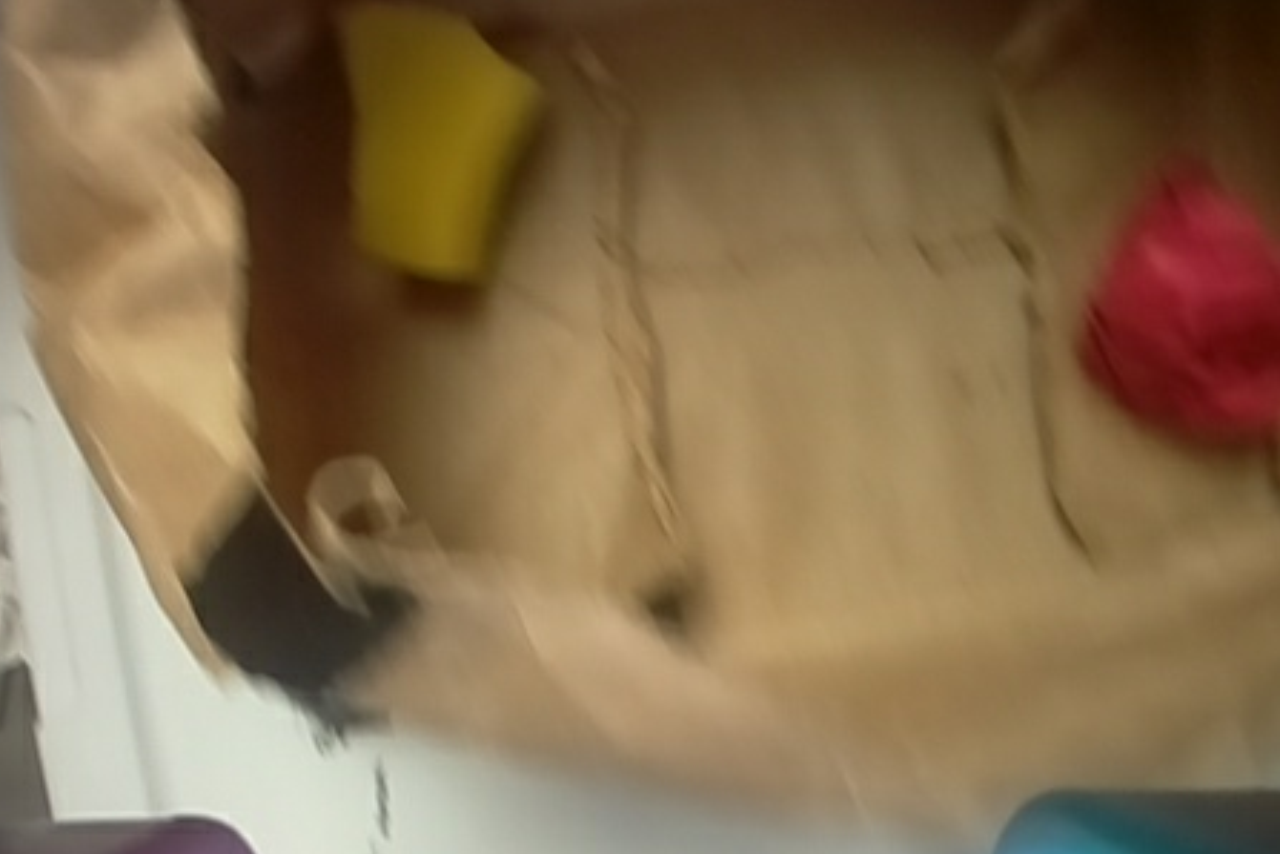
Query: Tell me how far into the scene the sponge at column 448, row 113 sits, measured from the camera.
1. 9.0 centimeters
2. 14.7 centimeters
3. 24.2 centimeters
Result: 3.
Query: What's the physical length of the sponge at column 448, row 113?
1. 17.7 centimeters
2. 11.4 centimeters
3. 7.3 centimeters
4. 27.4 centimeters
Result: 3.
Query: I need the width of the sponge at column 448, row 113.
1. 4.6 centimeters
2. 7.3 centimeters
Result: 1.
